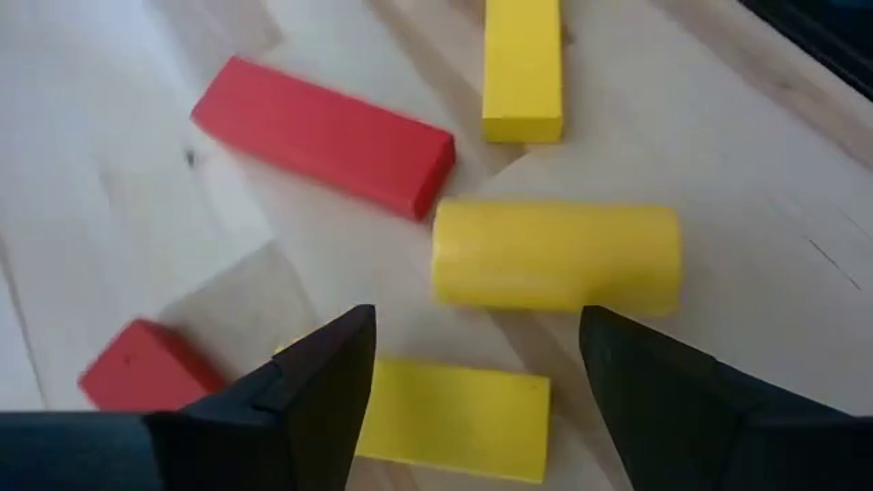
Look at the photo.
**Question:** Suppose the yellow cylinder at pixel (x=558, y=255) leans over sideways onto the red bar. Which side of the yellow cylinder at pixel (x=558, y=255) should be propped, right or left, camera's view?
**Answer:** left

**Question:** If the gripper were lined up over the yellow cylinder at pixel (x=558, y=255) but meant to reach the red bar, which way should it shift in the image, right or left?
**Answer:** left

